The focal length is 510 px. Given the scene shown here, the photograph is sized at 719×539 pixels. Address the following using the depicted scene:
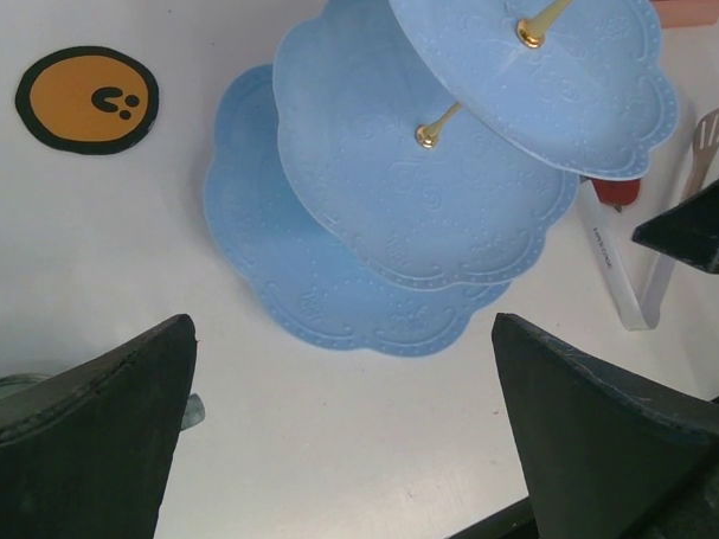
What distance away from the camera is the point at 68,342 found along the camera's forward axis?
31.2 centimetres

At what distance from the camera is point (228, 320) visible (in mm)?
350

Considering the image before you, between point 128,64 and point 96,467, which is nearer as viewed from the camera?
point 96,467

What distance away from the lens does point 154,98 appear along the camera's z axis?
0.363 meters

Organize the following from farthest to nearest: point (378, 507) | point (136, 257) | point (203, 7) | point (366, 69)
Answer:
point (203, 7), point (378, 507), point (136, 257), point (366, 69)

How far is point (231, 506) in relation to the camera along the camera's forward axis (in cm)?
32.6

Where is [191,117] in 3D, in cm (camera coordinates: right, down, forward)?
(-12.5, -11.2, 37.2)

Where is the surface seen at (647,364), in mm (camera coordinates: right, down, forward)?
(269, 89, 480)

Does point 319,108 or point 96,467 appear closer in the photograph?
point 96,467

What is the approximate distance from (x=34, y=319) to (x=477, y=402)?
319mm

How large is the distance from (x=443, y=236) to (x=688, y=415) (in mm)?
229

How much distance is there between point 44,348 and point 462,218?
0.268 metres

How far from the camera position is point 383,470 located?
367 millimetres

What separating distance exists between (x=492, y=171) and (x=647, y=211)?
0.942 ft

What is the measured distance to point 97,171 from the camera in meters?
0.340

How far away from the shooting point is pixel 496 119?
0.197m

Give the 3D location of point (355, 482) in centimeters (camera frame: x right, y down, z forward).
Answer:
(-0.3, 15.0, 35.8)

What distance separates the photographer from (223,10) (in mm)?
400

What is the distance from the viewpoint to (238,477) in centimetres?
33.1

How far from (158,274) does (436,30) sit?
0.784 ft

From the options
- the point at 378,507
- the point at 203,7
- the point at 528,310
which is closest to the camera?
the point at 378,507

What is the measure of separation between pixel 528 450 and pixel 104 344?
11.14 inches

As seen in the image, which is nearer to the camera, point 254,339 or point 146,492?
point 146,492
